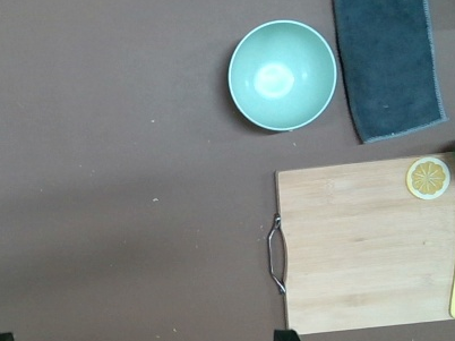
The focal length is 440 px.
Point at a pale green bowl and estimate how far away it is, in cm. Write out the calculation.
Location: (283, 71)
Opposite edges: (282, 20), (282, 130)
Apparent size = 130 - 20 = 110 px
Real size ≈ 13.6 cm
Depth = focal length * real size / apparent size = 440 * 13.6 / 110 = 54.4 cm
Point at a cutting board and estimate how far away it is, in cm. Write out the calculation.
Location: (369, 247)
Opposite edges: (392, 160), (408, 323)
Apparent size = sqrt((408 - 392)^2 + (323 - 160)^2) = 164 px
Real size ≈ 23.5 cm
Depth = focal length * real size / apparent size = 440 * 23.5 / 164 = 63.0 cm
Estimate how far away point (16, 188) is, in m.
0.607
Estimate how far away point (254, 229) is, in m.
0.613
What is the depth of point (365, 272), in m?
0.613
